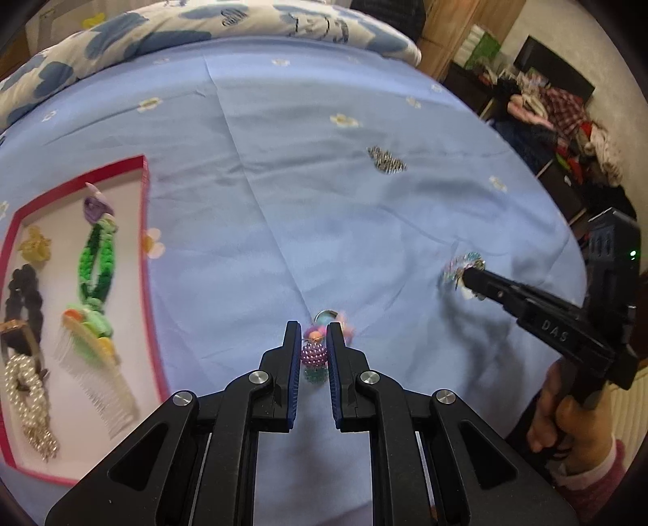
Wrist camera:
the spot at (287, 443) vs the spot at (174, 290), which is further away
=> The spot at (174, 290)
When you look at this photo, can you tell me which of the two, the spot at (383, 396) or the spot at (404, 258), is positioned farther away from the camera that took it?
=> The spot at (404, 258)
Compare the depth of the spot at (230, 187) and the spot at (133, 246); which is closer to the camera?
=> The spot at (133, 246)
At what distance from the camera does the spot at (486, 338) appear? Roughly is fine.
=> About 20cm
Measure how far the spot at (174, 290) and the spot at (287, 443) are from each other. Roughly is fine.
=> About 13cm
Calculate the distance from the spot at (486, 338) to the spot at (230, 187). Roughly is fine.
=> About 30cm
